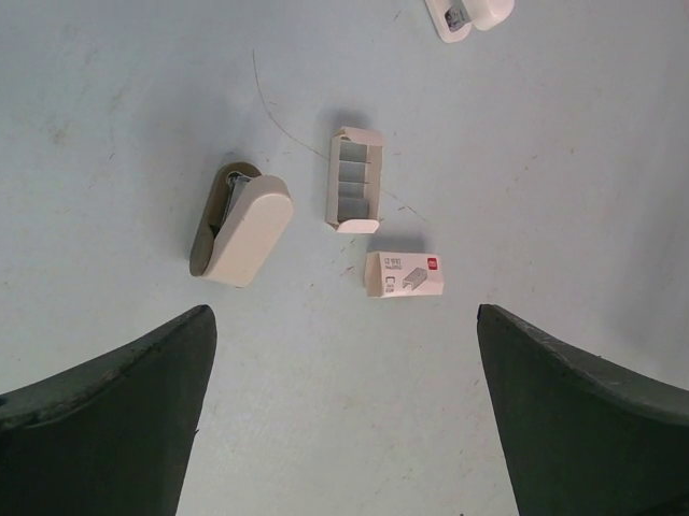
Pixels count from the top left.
Width-wise, the small white labelled box at x=403, y=274 comes in at 2.9 cm.
